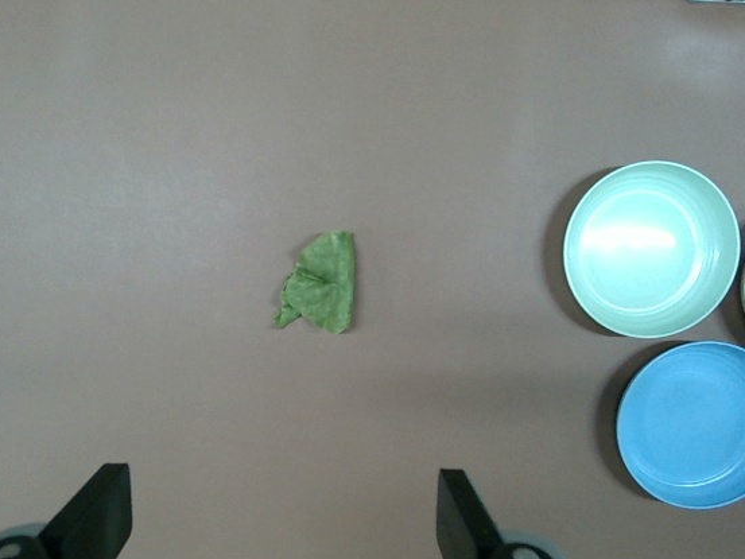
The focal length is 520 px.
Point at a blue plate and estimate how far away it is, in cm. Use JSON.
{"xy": [681, 422], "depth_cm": 61.3}
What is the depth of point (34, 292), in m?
0.61
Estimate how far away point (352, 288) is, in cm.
58.6
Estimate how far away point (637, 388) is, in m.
0.60
